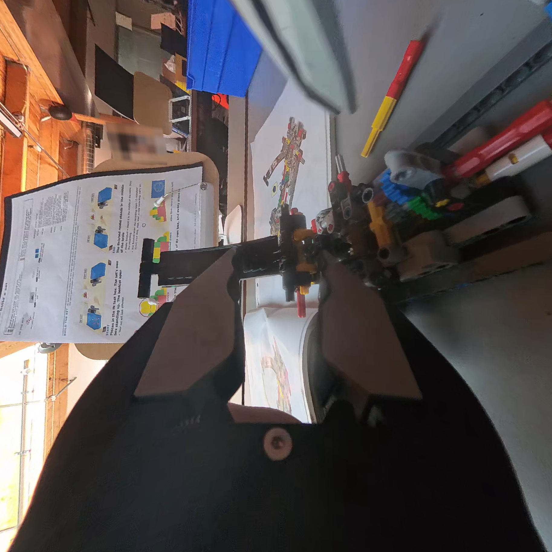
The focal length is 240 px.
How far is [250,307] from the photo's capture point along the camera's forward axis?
0.390 m

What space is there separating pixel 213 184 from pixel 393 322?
1.284ft

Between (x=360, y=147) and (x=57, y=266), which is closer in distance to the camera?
(x=360, y=147)

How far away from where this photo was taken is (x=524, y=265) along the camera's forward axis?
8.0 cm

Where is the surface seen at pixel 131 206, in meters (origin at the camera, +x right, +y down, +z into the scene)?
(-0.244, -0.119, 0.414)

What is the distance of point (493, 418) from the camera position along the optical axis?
0.306ft

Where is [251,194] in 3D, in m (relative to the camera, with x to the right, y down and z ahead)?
(-0.042, -0.139, 0.410)

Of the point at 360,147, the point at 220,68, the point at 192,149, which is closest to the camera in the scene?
the point at 360,147

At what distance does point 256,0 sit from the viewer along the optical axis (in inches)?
3.82

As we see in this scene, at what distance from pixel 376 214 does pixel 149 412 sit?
0.374ft

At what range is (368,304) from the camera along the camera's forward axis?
9.1cm

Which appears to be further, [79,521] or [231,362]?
[231,362]

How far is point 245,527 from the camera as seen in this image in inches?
1.58

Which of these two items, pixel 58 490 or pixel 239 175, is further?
pixel 239 175

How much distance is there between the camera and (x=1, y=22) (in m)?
3.601

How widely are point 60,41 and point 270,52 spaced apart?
21.213 ft

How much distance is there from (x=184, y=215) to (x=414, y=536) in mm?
420

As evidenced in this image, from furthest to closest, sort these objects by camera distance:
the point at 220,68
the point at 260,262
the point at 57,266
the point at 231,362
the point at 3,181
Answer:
the point at 3,181, the point at 57,266, the point at 220,68, the point at 260,262, the point at 231,362

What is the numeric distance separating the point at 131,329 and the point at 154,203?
0.204 metres

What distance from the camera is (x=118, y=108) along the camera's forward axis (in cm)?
145.0

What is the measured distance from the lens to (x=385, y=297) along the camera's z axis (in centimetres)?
13.1

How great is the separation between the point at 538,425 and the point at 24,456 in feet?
25.571

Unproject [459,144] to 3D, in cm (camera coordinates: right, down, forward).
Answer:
(7.6, -5.5, 9.9)
